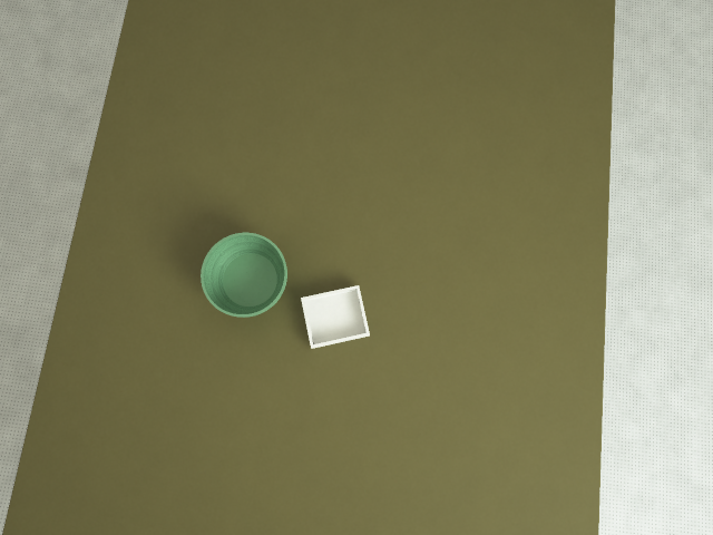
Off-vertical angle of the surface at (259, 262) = 89 degrees
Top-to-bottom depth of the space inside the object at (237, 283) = 4.3 cm
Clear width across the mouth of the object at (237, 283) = 10.6 cm
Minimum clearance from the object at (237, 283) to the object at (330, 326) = 2.6 cm
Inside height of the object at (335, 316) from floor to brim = 1.4 cm
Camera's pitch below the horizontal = 79 degrees
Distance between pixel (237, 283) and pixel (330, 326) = 14.1 cm
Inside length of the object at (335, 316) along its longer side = 7.3 cm
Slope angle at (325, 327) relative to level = 0 degrees
